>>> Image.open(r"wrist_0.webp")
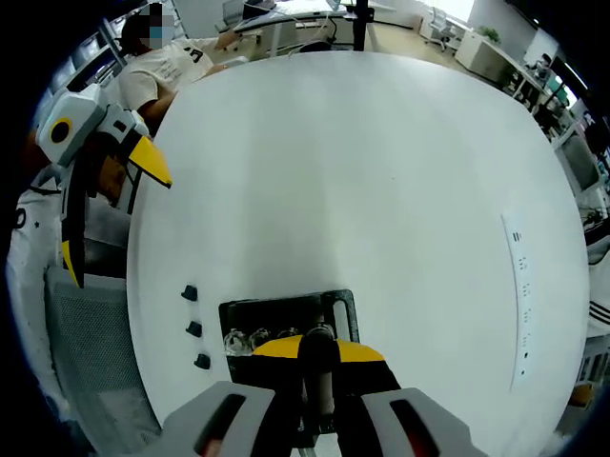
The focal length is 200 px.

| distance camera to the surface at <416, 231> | 208 millimetres |
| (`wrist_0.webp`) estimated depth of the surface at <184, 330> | 189 millimetres |
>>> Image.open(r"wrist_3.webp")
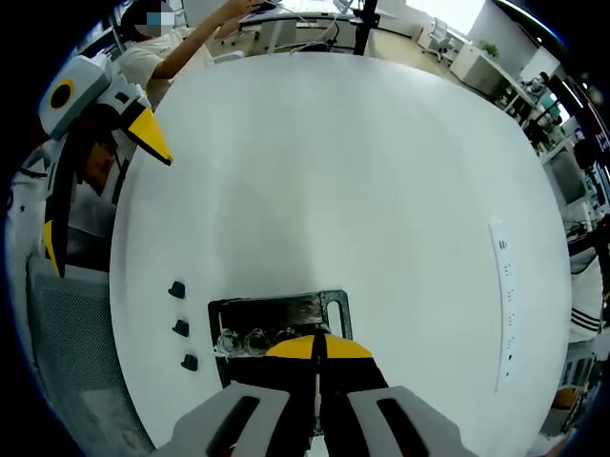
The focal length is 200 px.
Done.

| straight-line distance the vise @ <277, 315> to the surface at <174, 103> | 425 millimetres |
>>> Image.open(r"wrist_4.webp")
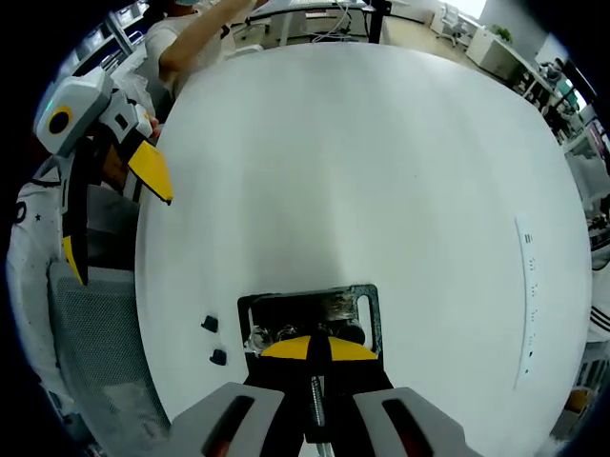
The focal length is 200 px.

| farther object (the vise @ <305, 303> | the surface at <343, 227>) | the surface at <343, 227> |
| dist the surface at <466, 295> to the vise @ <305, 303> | 189 millimetres |
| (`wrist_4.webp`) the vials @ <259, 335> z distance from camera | 142 millimetres |
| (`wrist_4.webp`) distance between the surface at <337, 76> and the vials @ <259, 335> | 380 millimetres |
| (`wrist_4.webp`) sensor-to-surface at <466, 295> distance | 183 millimetres |
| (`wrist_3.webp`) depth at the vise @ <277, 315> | 144 millimetres |
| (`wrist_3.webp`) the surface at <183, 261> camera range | 191 millimetres |
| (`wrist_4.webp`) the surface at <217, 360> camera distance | 173 millimetres |
